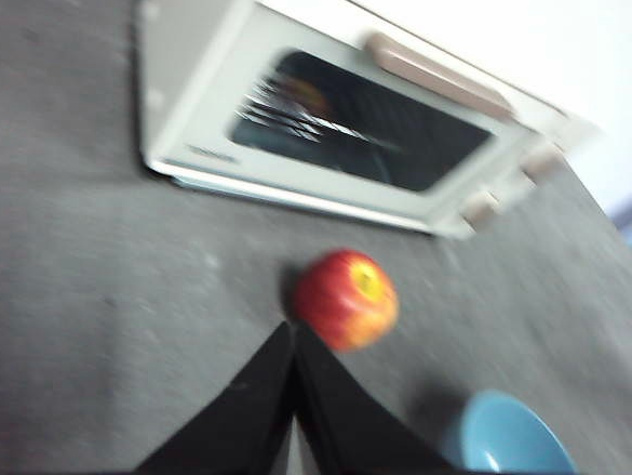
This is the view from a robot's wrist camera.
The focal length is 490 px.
* **the handle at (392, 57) height off gripper centerline, wrist view:** 5.7 cm up.
* **three-part TCP move to the bowl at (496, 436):** 16.1 cm right, 23.3 cm down, 20.4 cm forward.
* **the apple distance from fingertips:** 23.3 cm.
* **fingertip-to-handle lateral offset:** 5.7 cm right.
* **approach-axis distance from the gripper tips to the handle:** 20.2 cm.
